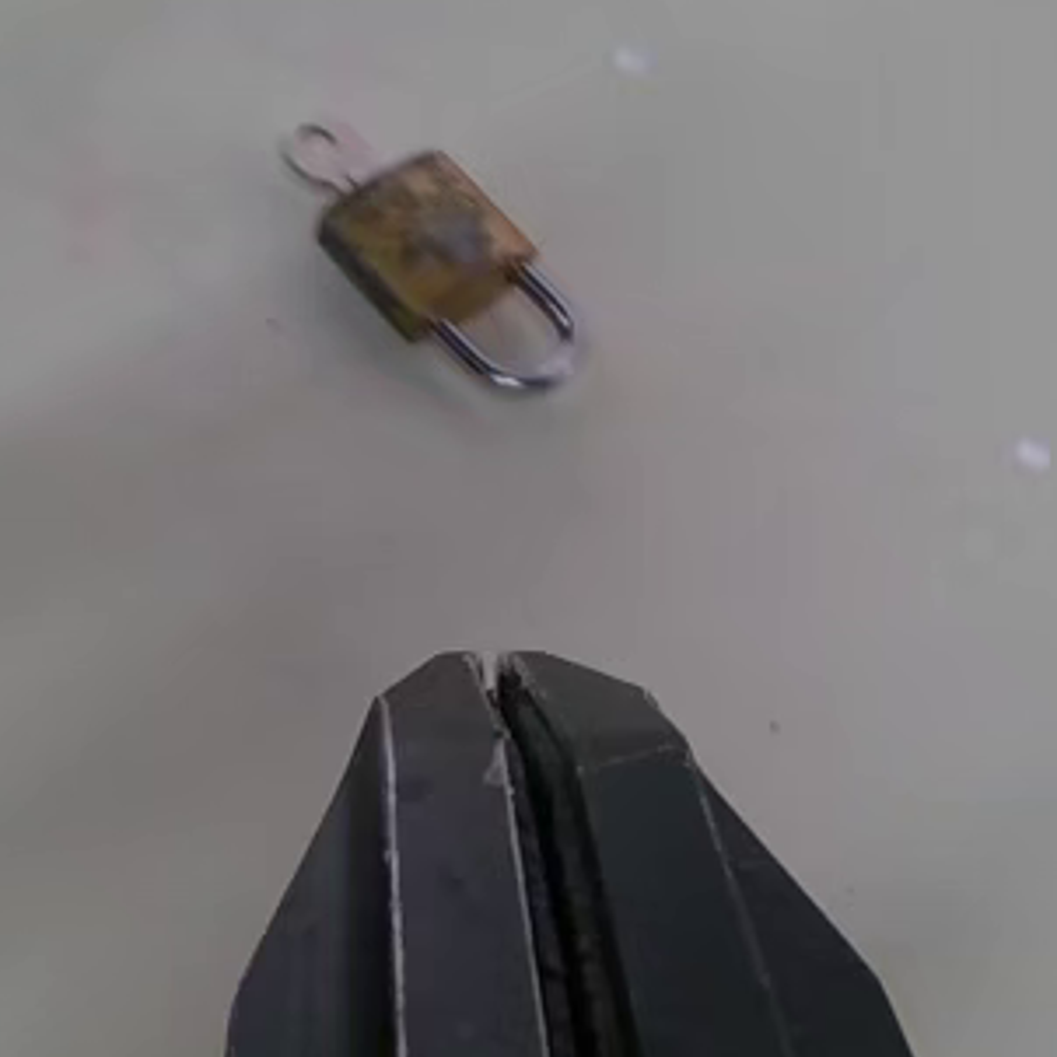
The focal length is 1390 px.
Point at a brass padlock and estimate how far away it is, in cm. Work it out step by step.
Location: (414, 232)
Edges: (305, 126), (562, 384)
Apparent size = √((562 − 305)² + (384 − 126)²) = 364 px
True size ≈ 5.6 cm
Depth = focal length × true size ÷ apparent size = 1390 × 5.6 ÷ 364 = 21.4 cm
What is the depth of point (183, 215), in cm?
19.6
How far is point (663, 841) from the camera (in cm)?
7.1
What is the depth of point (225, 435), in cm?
18.2
